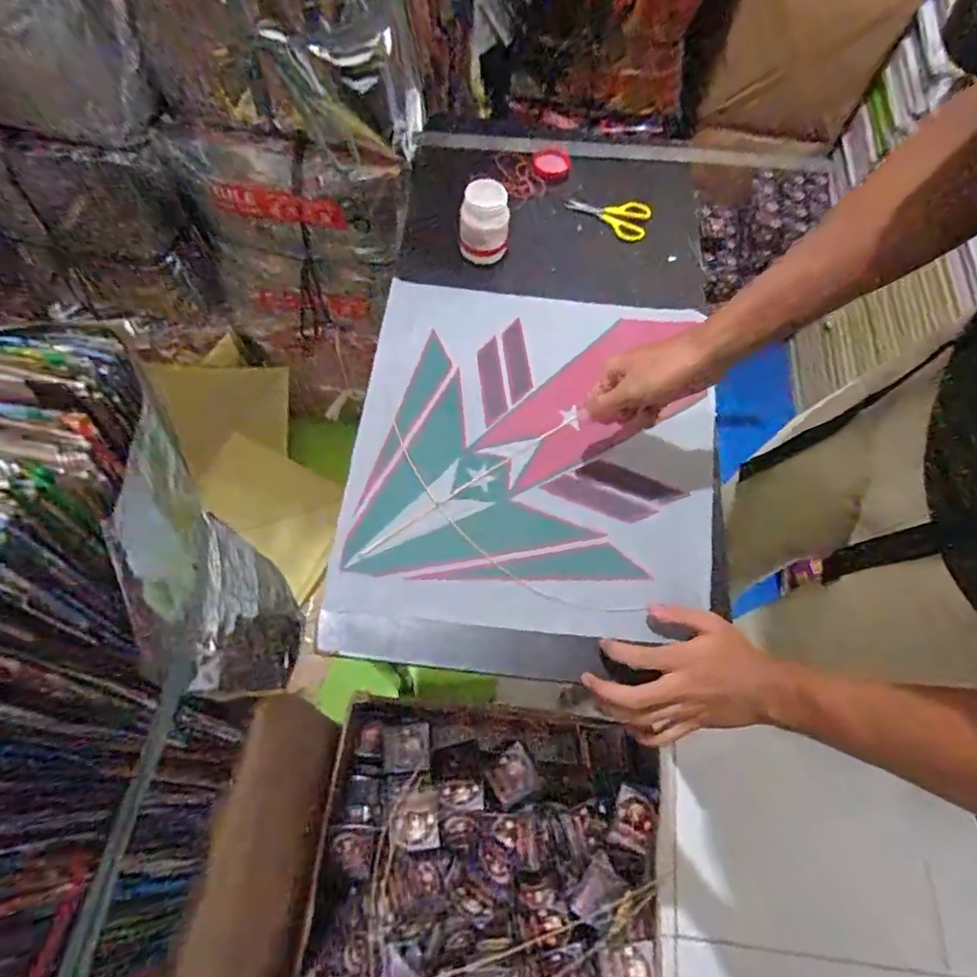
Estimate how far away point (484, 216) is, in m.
0.679
